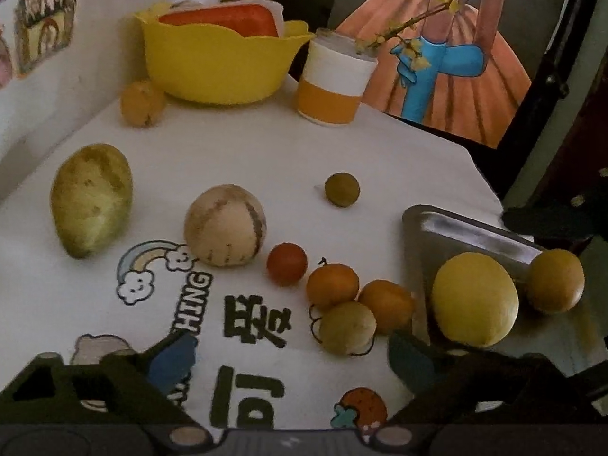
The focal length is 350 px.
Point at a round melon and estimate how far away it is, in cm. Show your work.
Location: (226, 224)
Edges: (184, 225), (266, 225)
Span in pixels = 266 - 184 = 82 px
Physical span ~ 4.6 cm
Depth = focal length * physical span / span in pixels = 350 * 4.6 / 82 = 19.6 cm
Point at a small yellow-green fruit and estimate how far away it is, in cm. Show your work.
Location: (341, 188)
Edges: (324, 190), (359, 190)
Span in pixels = 359 - 324 = 35 px
Physical span ~ 2.8 cm
Depth = focal length * physical span / span in pixels = 350 * 2.8 / 35 = 28.0 cm
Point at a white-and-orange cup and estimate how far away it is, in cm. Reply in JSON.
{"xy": [336, 75], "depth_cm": 35.6}
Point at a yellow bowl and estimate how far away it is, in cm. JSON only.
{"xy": [205, 64], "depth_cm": 30.3}
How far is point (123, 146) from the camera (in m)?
0.275
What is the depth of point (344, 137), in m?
0.389
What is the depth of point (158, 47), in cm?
29.5
